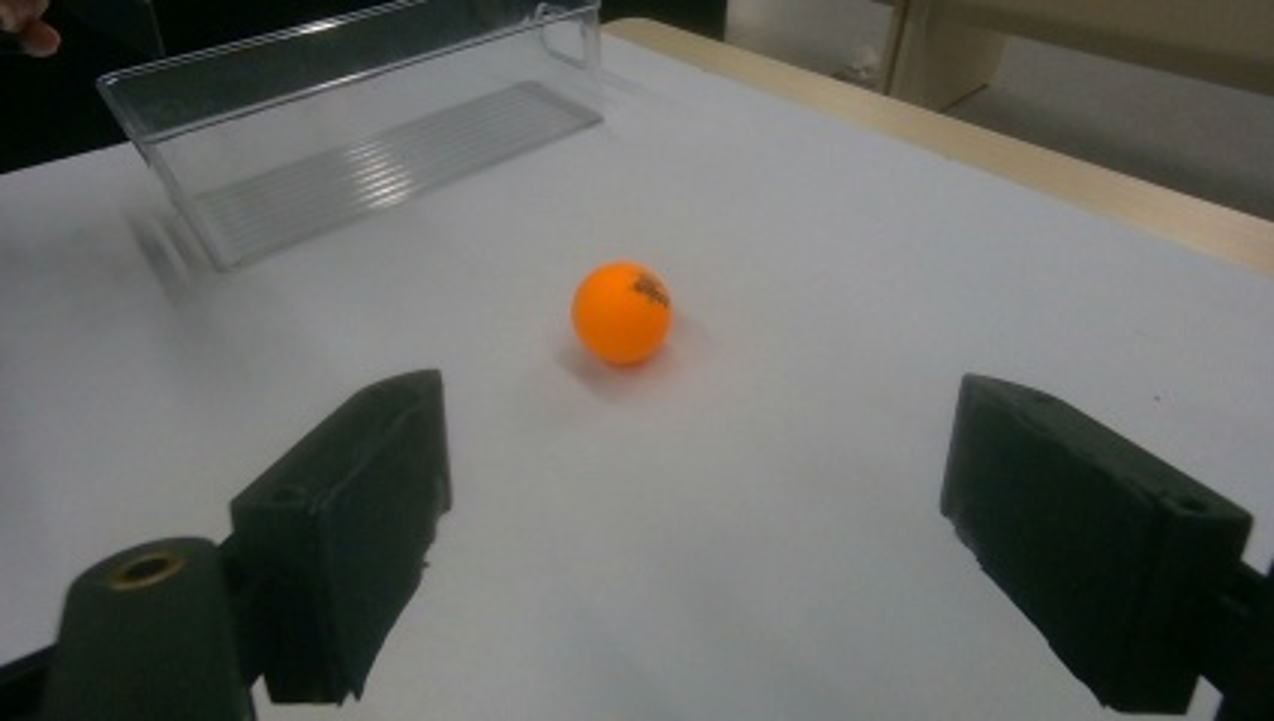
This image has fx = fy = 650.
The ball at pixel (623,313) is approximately 0.04 m in width.
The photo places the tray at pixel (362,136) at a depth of 0.34 m.
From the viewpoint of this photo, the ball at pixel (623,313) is 0.25 m away.
